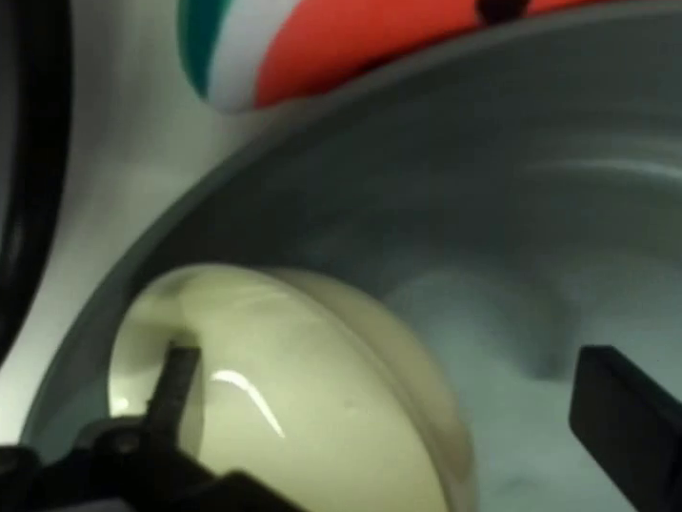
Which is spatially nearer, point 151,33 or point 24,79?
point 24,79

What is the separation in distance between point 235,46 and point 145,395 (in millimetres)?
77

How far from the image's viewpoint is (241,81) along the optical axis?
4.77 inches

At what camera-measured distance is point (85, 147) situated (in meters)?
0.147

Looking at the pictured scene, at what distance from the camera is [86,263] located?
15.7 cm

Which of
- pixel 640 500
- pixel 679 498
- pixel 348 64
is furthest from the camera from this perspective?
pixel 640 500

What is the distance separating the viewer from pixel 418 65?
12.2cm

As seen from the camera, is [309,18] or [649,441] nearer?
[309,18]

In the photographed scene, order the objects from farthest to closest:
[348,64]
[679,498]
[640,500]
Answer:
[640,500], [348,64], [679,498]

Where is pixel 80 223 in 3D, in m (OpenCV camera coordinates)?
(-0.059, -0.008, 0.153)

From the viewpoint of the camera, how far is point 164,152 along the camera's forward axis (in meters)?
0.150

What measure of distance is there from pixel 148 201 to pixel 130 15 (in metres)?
0.039

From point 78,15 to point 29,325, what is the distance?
0.073 meters

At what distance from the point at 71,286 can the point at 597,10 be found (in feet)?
0.395

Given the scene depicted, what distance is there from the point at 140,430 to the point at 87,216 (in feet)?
0.196

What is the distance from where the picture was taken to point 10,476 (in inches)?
3.83

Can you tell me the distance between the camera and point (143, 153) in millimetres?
150

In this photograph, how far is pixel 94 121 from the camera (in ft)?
0.478

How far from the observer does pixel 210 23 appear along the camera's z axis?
114 millimetres

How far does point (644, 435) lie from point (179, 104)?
0.113m

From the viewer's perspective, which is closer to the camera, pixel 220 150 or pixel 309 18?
pixel 309 18

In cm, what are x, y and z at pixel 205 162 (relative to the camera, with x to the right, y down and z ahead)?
(-3.0, -2.1, 15.3)

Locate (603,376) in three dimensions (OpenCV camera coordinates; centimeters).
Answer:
(5.4, 2.5, 15.3)
